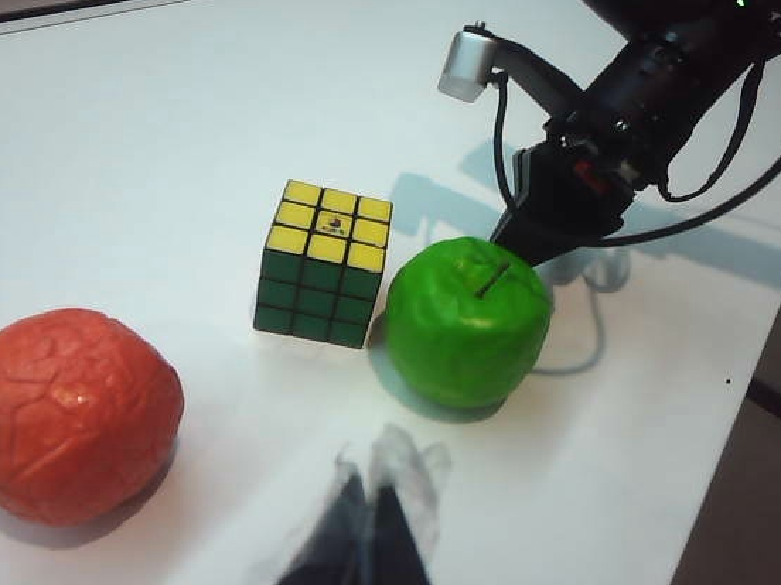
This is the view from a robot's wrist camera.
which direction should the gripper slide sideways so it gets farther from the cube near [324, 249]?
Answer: right
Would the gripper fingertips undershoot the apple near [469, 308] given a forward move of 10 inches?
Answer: nope
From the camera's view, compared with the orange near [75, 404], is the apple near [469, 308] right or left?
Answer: right
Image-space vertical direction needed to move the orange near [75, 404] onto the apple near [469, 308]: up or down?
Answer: up
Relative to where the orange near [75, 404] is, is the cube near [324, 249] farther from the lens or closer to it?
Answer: farther
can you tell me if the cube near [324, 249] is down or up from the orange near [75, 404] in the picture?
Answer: up
